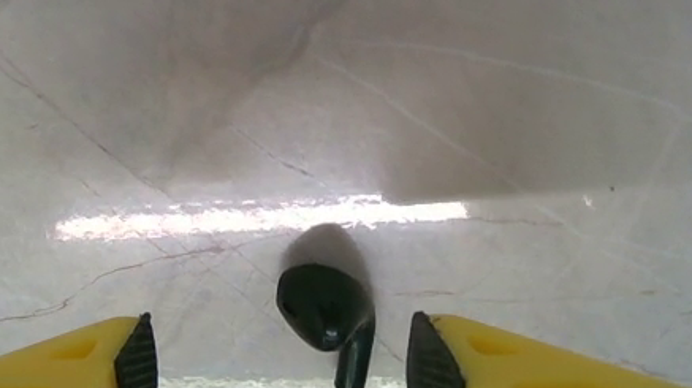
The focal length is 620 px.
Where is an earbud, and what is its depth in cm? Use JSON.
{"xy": [330, 309], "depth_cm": 11.0}
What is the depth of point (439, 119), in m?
0.103
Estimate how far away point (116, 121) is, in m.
0.109
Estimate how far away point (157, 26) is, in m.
0.101
